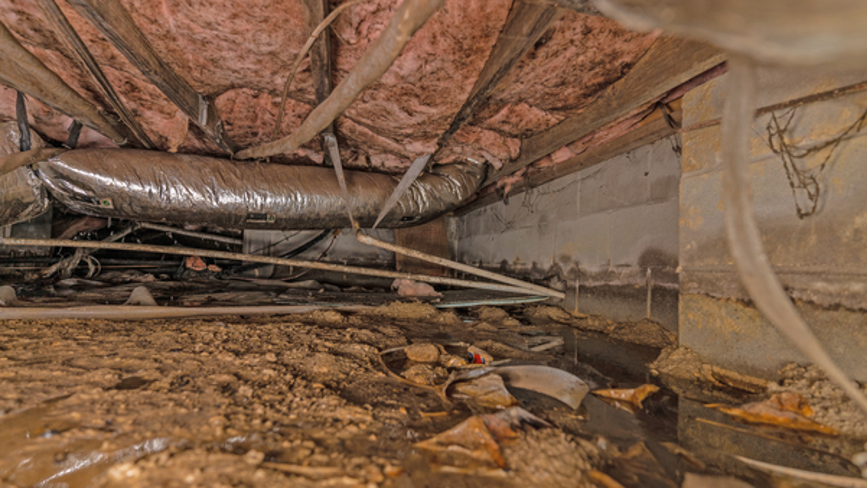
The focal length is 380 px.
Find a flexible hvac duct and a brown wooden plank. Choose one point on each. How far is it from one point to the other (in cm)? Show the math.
Flexible hvac duct: pixel (243, 192), depth ≈ 223.3 cm
Brown wooden plank: pixel (623, 96), depth ≈ 168.6 cm
Gap in the image plane ≈ 199.8 cm
Depth gap = 223.3 − 168.6 = 54.7 cm
Distance = √(gap in the image plane² + depth gap²) = √(199.8² + 54.7²) = 207.2 cm
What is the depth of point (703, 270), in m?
1.528
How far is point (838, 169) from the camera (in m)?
1.229
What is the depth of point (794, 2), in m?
0.671
